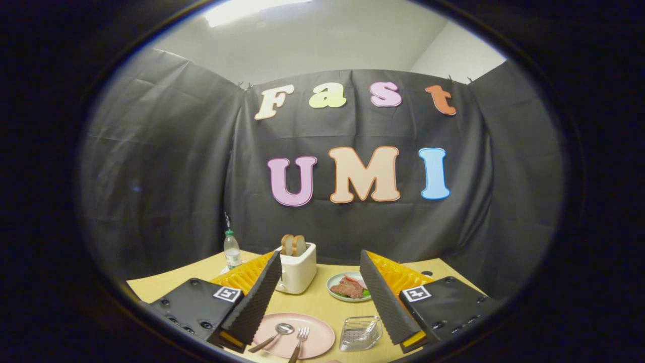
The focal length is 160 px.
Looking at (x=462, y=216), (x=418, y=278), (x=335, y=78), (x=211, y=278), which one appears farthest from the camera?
(x=335, y=78)

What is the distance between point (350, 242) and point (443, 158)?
683mm

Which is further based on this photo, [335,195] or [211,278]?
[335,195]

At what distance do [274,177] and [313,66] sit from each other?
40.67 inches

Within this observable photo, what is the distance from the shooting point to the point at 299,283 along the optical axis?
0.443 metres

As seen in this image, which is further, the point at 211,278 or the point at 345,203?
the point at 345,203

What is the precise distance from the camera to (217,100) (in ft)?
2.726

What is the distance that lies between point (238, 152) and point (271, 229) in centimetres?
59.6

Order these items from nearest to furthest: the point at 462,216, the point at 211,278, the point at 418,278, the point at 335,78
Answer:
the point at 418,278 < the point at 211,278 < the point at 462,216 < the point at 335,78

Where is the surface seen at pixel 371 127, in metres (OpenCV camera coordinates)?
(0.237, -0.354, 0.772)

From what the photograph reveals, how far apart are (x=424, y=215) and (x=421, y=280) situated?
2.423ft

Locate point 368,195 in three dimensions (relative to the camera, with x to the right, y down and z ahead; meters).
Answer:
(0.205, 0.040, 0.762)

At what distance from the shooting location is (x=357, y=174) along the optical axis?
779 mm

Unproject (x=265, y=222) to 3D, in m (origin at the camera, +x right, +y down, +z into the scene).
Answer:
(-0.343, 0.227, 0.884)

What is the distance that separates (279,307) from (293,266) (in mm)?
175

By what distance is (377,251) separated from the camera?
73.7 centimetres

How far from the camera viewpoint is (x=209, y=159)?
2.749 feet

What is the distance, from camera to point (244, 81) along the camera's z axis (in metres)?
1.067

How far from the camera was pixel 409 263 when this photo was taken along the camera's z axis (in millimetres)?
625

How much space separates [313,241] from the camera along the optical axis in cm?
81.5

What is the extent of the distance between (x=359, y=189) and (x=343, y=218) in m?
0.177

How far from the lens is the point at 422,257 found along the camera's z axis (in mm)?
659

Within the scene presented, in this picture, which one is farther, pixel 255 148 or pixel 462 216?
pixel 255 148
